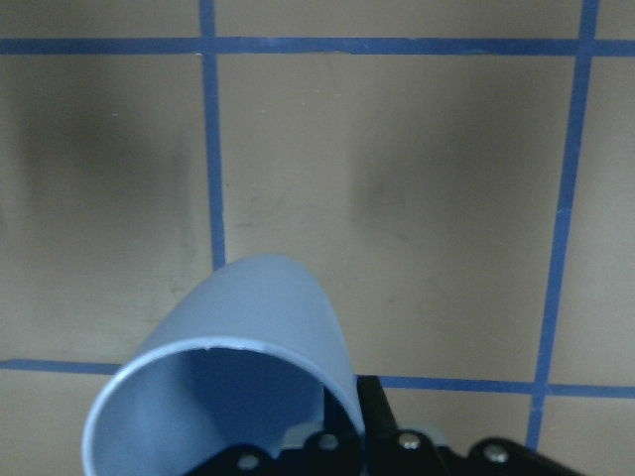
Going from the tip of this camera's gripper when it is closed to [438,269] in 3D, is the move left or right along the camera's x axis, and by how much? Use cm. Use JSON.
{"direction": "right", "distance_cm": 7.1}

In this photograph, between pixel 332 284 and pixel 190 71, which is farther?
pixel 332 284

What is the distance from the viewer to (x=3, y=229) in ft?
1.11

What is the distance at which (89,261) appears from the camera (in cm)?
34.0

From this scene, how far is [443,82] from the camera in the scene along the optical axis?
29.3cm

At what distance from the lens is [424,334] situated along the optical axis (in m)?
0.34

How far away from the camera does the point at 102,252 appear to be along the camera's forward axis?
13.27 inches

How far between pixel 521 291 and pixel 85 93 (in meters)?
0.33

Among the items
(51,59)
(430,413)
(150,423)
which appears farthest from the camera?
(430,413)

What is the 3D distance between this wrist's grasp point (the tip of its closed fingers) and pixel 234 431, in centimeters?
6.0

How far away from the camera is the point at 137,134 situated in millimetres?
313

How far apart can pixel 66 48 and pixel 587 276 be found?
38.3 centimetres

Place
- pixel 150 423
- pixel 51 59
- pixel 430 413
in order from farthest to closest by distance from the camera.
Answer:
pixel 430 413, pixel 51 59, pixel 150 423

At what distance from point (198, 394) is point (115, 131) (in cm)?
20.2

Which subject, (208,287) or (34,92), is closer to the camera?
(208,287)

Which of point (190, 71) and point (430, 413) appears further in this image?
point (430, 413)

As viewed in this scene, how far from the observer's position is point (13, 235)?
338mm

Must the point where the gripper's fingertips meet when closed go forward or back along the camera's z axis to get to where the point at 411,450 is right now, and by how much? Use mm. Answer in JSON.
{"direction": "back", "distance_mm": 51}

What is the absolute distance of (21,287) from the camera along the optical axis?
349mm

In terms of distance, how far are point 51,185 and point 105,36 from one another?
111 mm

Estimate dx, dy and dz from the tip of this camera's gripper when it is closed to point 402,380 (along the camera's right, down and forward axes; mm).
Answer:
(51, 50, 189)

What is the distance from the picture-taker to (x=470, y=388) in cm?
34.7

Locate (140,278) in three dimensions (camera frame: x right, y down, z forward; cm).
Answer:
(-13.2, 3.0, 34.1)

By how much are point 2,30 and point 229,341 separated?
302 millimetres

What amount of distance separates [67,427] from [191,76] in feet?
0.99

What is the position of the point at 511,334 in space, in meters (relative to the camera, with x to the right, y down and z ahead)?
(0.139, 0.070, 0.334)

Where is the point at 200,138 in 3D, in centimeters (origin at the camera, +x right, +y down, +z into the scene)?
(-8.0, -6.7, 31.1)
